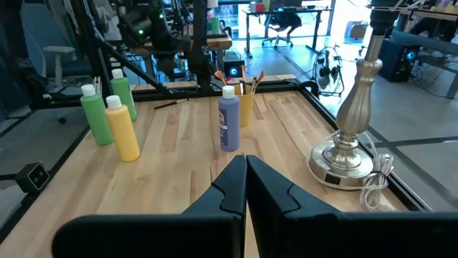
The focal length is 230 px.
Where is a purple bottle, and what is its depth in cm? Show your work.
Position in the image: (230, 100)
Opposite edges: (220, 118), (239, 118)
Size in the image = 239 - 220 = 19 px
Real size: about 4.6 cm
Depth = focal length * real size / size in the image = 230 * 4.6 / 19 = 55.7 cm
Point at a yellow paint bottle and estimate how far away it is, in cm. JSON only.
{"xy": [117, 112], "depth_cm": 50.1}
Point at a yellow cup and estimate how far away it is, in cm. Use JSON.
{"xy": [247, 99], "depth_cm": 64.1}
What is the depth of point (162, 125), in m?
0.72
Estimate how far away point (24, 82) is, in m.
0.80
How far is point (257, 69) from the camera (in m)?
3.47
